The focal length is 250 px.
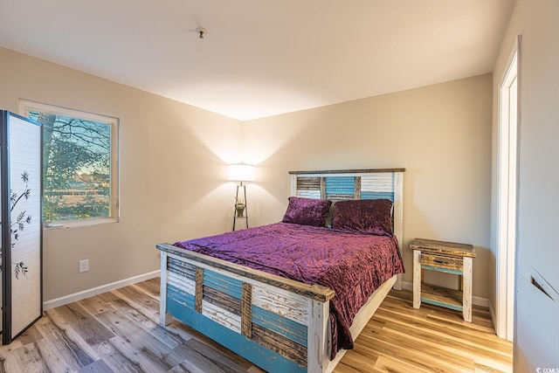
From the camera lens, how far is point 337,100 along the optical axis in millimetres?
3412

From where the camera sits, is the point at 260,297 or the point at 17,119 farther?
the point at 17,119

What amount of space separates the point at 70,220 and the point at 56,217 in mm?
121

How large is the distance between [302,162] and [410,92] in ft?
5.48

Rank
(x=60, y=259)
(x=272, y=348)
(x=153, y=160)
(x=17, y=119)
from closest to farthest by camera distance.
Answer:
(x=272, y=348), (x=17, y=119), (x=60, y=259), (x=153, y=160)

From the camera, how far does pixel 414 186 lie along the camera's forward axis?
9.66 ft

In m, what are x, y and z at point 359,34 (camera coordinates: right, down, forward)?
(0.61, -1.16, 1.92)

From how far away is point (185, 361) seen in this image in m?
1.73

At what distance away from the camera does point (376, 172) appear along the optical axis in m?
3.14

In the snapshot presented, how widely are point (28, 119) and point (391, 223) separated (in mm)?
3656

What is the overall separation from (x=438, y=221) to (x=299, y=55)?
7.53 feet

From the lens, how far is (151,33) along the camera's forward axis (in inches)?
76.6

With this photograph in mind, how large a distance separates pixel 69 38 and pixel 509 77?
3395 millimetres

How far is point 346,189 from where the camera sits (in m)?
3.36

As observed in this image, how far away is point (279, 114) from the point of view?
4.13 m

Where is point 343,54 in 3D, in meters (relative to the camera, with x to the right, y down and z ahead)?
(0.57, -1.16, 2.22)

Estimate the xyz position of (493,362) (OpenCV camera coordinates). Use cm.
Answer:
(150, 123, 176)

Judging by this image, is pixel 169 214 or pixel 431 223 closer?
pixel 431 223

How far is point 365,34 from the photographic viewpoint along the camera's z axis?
192 cm

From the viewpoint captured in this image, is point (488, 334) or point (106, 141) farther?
point (106, 141)

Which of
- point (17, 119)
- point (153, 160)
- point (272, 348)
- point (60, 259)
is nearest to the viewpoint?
point (272, 348)

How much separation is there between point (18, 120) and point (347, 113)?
3380 mm

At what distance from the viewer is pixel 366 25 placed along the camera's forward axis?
1811 mm
